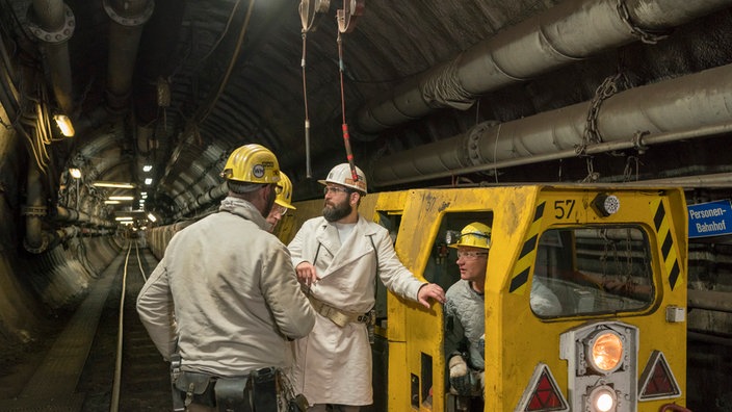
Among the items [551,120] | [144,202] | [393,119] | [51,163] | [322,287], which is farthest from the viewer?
[144,202]

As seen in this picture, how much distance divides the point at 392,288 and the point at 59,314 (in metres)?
10.7

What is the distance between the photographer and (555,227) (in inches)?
123

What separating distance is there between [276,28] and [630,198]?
7901mm

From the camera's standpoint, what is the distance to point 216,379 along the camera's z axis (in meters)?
2.96

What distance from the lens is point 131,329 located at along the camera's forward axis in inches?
465

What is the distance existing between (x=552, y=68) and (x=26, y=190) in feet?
35.7

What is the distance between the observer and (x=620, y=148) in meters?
5.18

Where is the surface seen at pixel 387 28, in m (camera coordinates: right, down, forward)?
(0.31, -2.61, 8.95)

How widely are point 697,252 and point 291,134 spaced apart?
11.1m

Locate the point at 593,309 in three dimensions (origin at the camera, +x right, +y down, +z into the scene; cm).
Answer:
(140, 64, 376)

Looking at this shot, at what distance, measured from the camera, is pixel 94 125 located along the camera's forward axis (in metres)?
15.9

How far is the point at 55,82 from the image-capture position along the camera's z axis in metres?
9.60

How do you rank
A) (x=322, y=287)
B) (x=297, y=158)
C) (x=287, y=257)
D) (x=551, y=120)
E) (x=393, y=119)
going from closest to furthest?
(x=287, y=257) < (x=322, y=287) < (x=551, y=120) < (x=393, y=119) < (x=297, y=158)

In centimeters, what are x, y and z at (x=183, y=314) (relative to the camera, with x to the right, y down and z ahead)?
(-90, 54, 300)

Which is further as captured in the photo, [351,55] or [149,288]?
[351,55]

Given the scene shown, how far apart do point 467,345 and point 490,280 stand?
3.00 feet

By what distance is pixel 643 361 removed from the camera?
3227 mm

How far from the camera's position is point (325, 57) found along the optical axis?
36.5 feet

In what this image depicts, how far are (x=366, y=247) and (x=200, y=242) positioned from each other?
4.72 ft

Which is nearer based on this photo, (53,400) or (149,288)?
(149,288)

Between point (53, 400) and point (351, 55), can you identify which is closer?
point (53, 400)

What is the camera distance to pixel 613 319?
3.18 m
